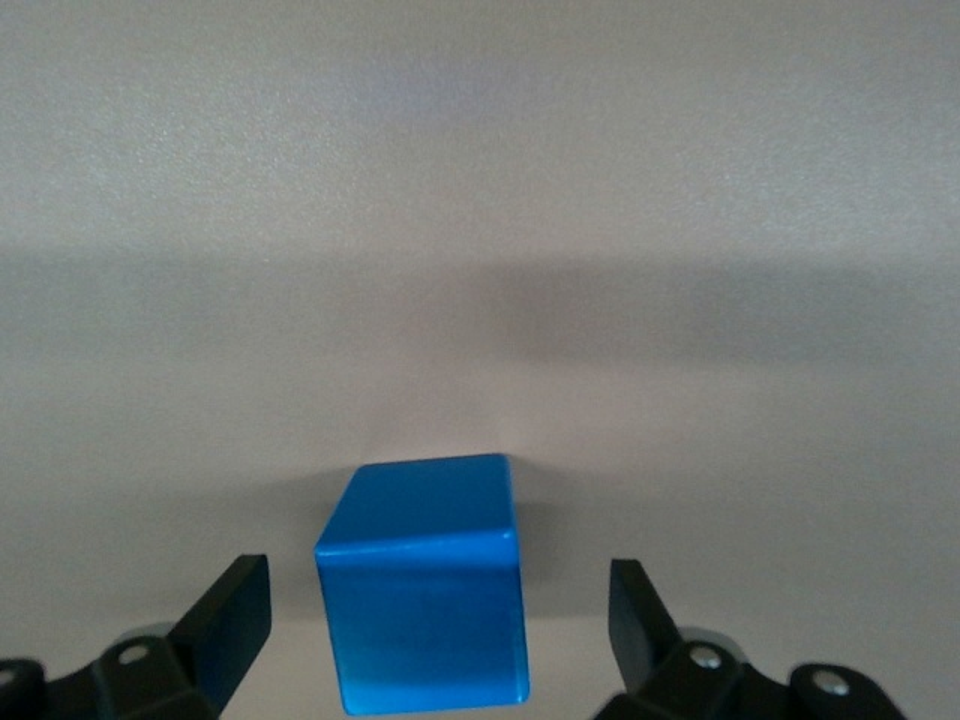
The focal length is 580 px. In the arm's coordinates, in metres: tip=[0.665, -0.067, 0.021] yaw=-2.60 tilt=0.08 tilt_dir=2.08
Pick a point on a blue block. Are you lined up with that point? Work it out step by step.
Blue block: pixel (417, 551)
Going straight down, the gripper lands at: (445, 573)
Offset right in the picture ≈ -0.005 m
Offset up in the picture ≈ 0.021 m
Picture right, in the arm's axes = (cos(yaw), sin(yaw)) = (cos(-2.60), sin(-2.60)) = (-0.857, -0.516)
Picture up, in the arm's axes = (-sin(yaw), cos(yaw)) = (0.516, -0.857)
Move = offset right × picture right + offset up × picture up = -0.005 × (-0.857, -0.516) + 0.021 × (0.516, -0.857) = (0.015, -0.015) m
Goal = tip + move = (0.665, -0.067) + (0.015, -0.015) = (0.680, -0.082) m
Distance to move = √(0.015² + (-0.015)²) = 0.021 m
Lined up (within 0.02 m)? 0.021 ≥ 0.02, so no
